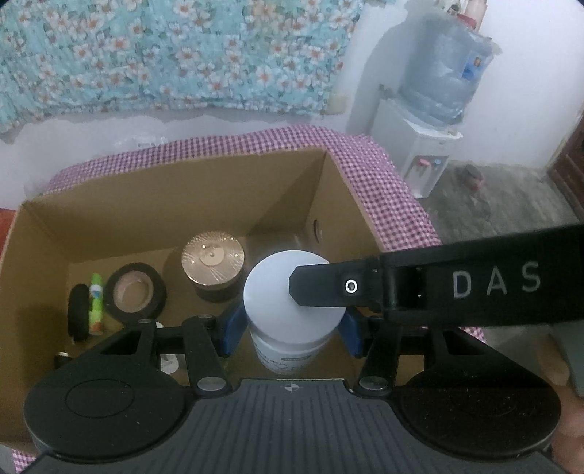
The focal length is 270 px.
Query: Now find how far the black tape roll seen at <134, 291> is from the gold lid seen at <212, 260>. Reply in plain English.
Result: 10.7 cm
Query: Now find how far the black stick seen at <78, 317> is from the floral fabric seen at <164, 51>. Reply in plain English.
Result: 70.7 cm
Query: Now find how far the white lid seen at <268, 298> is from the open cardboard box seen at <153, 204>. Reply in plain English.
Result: 19.0 cm
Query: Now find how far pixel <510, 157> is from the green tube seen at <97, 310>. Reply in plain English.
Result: 221.7 cm
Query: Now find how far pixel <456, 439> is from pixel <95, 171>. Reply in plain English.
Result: 50.4 cm
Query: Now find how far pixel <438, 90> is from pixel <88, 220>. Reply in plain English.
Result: 93.0 cm
